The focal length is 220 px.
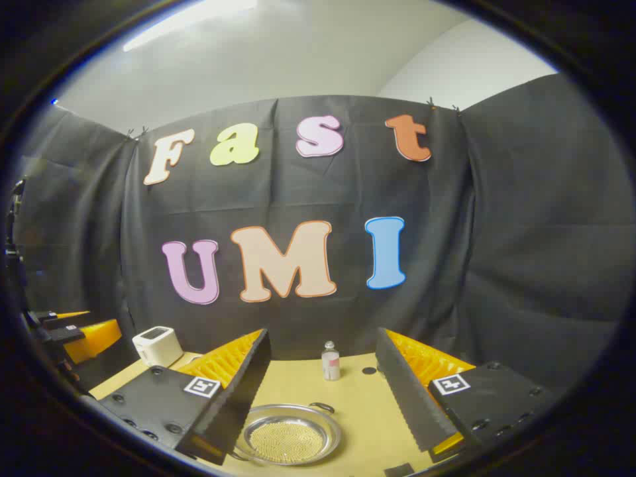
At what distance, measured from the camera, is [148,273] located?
0.72m

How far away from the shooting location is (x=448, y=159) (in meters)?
0.82

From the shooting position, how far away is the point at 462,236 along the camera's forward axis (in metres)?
0.84

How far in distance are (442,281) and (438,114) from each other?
1.00 m

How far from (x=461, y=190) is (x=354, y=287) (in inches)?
28.35

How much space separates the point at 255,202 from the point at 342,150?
0.42m

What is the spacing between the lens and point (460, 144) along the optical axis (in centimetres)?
82.7

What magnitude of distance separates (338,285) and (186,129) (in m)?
1.04

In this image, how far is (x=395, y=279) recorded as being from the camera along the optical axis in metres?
0.81

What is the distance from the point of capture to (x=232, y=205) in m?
0.76

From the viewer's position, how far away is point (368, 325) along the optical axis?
80.8 centimetres

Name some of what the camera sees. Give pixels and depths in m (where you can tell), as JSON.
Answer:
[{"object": "small bottle", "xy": [330, 361], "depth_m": 0.607}, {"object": "pot", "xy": [287, 434]}]

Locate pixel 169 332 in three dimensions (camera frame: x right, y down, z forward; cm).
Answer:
(-66.6, 46.8, 67.9)

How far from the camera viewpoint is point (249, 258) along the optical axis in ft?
2.50

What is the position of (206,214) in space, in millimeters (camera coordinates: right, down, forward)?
(-431, -105, 734)
